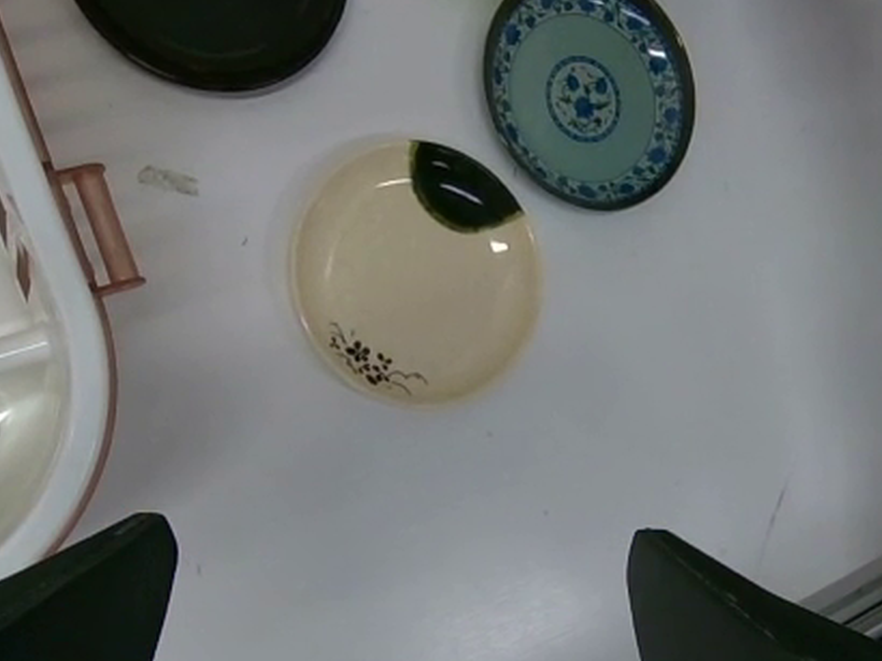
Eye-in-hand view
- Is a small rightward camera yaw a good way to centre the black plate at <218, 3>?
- No.
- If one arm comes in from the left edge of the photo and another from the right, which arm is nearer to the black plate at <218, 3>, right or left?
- Left.
